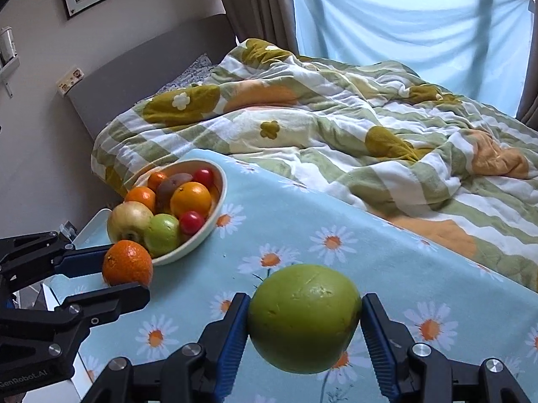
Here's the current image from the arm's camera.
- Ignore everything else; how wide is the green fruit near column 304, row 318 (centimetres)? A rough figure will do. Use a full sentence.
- The real width of the green fruit near column 304, row 318 is roughly 5 cm.
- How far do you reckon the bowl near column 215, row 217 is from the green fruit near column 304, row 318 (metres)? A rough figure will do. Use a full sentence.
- The vector from the bowl near column 215, row 217 to the green fruit near column 304, row 318 has a length of 0.25 m.
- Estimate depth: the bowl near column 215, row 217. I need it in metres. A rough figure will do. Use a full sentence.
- The bowl near column 215, row 217 is at a depth of 0.31 m.
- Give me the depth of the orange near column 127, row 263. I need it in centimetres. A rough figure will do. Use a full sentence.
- Looking through the camera, the orange near column 127, row 263 is about 12 cm away.
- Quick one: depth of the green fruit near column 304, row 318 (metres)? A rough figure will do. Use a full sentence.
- The camera sees the green fruit near column 304, row 318 at a depth of 0.09 m.
